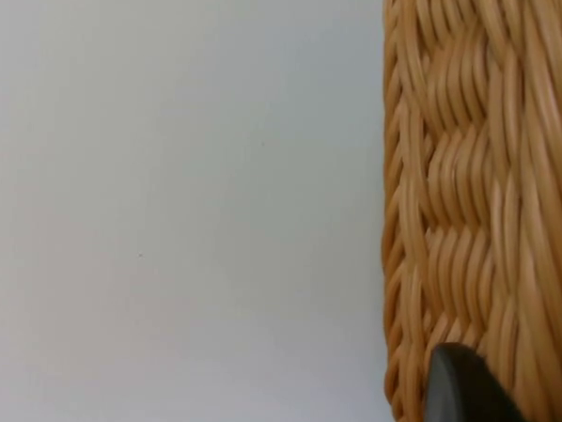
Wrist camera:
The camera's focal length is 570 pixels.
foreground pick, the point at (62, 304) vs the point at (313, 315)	the point at (62, 304)
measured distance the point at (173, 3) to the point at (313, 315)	0.148 meters
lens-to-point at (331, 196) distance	0.269 meters
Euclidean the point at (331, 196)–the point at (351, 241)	0.023 meters
